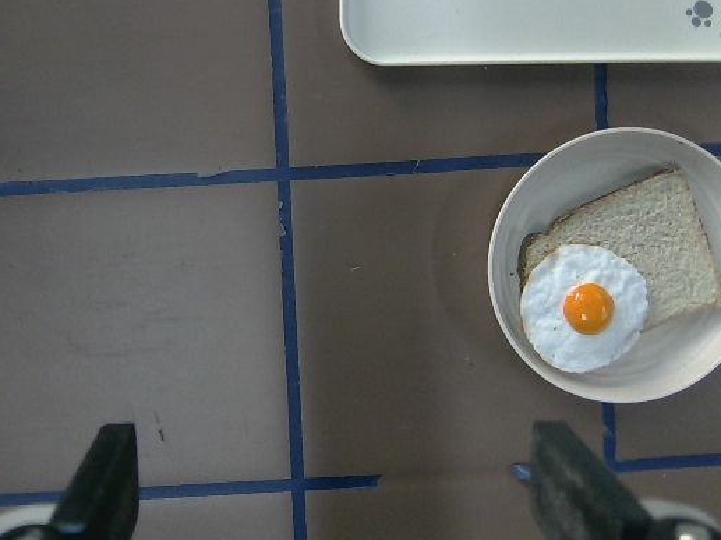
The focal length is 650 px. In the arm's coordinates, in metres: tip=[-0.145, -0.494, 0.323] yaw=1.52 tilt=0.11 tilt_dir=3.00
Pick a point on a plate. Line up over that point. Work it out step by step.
Plate: at (665, 380)
Spot straight below the gripper: (294, 281)
Gap right in the image: about 0.271 m
Gap up in the image: about -0.076 m
Image right, in the arm's axes = (cos(yaw), sin(yaw)) = (cos(1.52), sin(1.52)) = (0.051, 0.999)
Image up, in the arm's axes = (-sin(yaw), cos(yaw)) = (-0.999, 0.051)
Move = gap right * image right + gap up * image up = 0.271 * (0.051, 0.999) + (-0.076) * (-0.999, 0.051) = (0.090, 0.267) m
Target = tip + move = (-0.145, -0.494) + (0.090, 0.267) = (-0.055, -0.227) m
Length of the move = sqrt(0.090^2 + 0.267^2) = 0.282 m
Lined up before the move (within 0.02 m)? 0.282 >= 0.02, so no
